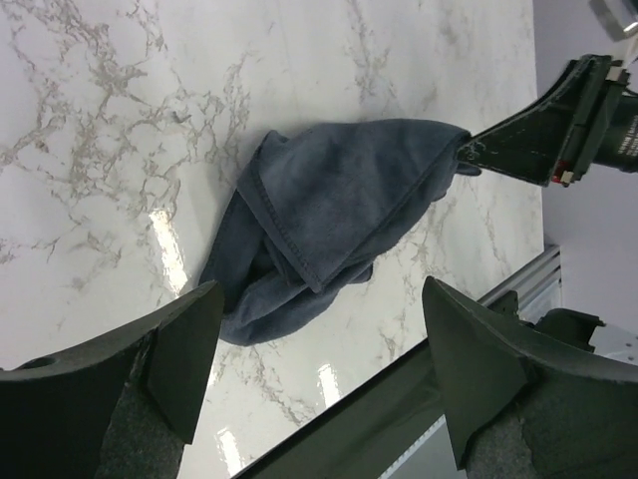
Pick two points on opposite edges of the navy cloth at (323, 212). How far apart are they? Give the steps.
Real size ≈ 14.4 cm
Edges: (259, 147), (372, 263)
Size in pixels = √((372 - 259)² + (263 - 147)²) = 162 px
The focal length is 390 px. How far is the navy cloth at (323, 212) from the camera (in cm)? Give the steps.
Distance from the camera = focal length · real size / size in pixels = 390 · 14.4 / 162 = 34.7 cm
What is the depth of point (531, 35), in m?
0.641
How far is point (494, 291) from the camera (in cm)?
62.7
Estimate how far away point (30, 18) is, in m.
0.231
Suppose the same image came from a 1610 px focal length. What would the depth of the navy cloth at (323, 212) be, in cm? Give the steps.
Distance from the camera = focal length · real size / size in pixels = 1610 · 14.4 / 162 = 143.1 cm
